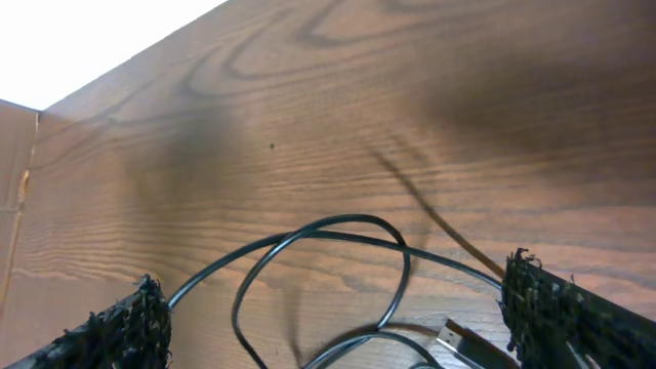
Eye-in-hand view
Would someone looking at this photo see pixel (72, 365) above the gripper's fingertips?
No.
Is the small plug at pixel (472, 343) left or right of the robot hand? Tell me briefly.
Hmm, right.
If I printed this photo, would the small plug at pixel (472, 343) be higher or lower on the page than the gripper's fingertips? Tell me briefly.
In the photo, the small plug at pixel (472, 343) appears lower than the gripper's fingertips.
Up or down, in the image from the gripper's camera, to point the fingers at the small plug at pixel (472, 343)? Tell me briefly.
Move the hand down.
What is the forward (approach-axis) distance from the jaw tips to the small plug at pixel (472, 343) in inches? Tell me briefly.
3 inches more.
